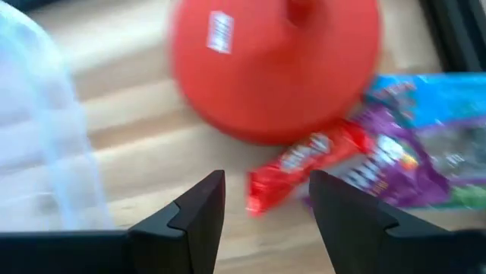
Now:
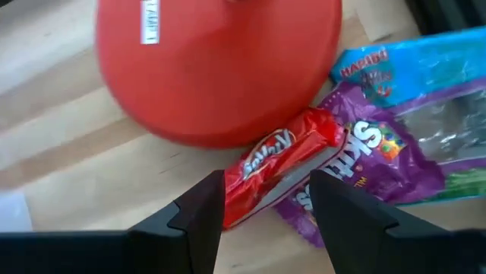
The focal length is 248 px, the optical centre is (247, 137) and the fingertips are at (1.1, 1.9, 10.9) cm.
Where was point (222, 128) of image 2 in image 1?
[272, 127]
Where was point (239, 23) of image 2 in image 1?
[297, 44]
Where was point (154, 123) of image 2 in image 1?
[214, 116]
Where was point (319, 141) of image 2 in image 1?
[352, 149]
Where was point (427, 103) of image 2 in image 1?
[442, 129]
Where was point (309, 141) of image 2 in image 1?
[344, 148]
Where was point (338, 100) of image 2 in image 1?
[369, 117]
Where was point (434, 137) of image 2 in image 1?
[444, 156]
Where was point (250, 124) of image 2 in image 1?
[295, 127]
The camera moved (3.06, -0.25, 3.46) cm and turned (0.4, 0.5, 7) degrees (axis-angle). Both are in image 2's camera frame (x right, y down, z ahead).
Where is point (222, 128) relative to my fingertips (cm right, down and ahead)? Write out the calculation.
In image 1: (272, 127)
Lens distortion: small
Corrected for the turn = (272, 127) rotated by (-0.4, -0.5, -7) degrees = (269, 126)
Parallax in x = 269 - 222 = 47 px
Pixels from centre = 269 - 247 = 22 px
Depth = (focal length * move right - pixels from centre * move ahead) / parallax = (248 * 3.06 - 22 * 3.46) / 47 = (758.88 - 76.12) / 47 = 682.76 / 47 = 14.5 cm
Right of the camera = (x - centre x) * depth / focal length = (222 - 247) * 14.5 / 248 = -1.5 cm
Down from the camera = (y - centre y) * depth / focal length = (128 - 137) * 14.5 / 248 = -0.5 cm
From the fingertips = (right, down, depth) - fingertips = (-1.5, -0.5, 14.5) - (1.1, 1.9, 10.9) = (-2.6, -2.4, 3.6) cm
Between the fingers? no
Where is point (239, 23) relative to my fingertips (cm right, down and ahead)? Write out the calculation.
In image 1: (297, 44)
Lens distortion: small
Corrected for the turn = (297, 44) rotated by (-0.4, -0.5, -7) degrees = (283, 41)
Parallax in x = 283 - 239 = 44 px
Pixels from centre = 283 - 247 = 36 px
Depth = (focal length * move right - pixels from centre * move ahead) / parallax = (248 * 3.06 - 36 * 3.46) / 44 = (758.88 - 124.56) / 44 = 634.32 / 44 = 14.4 cm
Right of the camera = (x - centre x) * depth / focal length = (239 - 247) * 14.4 / 248 = -0.5 cm
Down from the camera = (y - centre y) * depth / focal length = (23 - 137) * 14.4 / 248 = -6.6 cm
From the fingertips = (right, down, depth) - fingertips = (-0.5, -6.6, 14.4) - (1.1, 1.9, 10.9) = (-1.6, -8.5, 3.5) cm
Between the fingers? no
